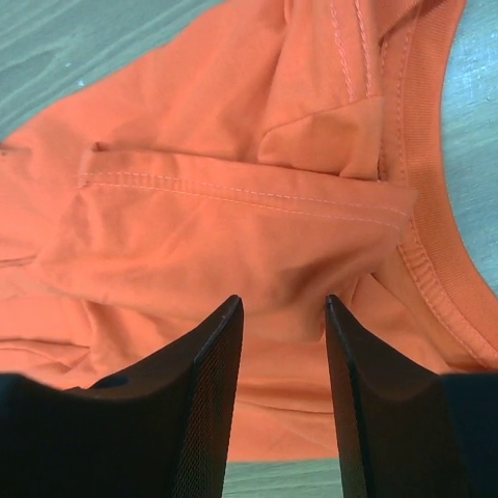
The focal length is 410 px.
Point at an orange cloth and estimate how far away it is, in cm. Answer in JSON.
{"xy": [252, 161], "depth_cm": 17.8}
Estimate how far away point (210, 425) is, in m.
0.09
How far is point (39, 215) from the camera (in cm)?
21.1
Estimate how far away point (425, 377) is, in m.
0.08
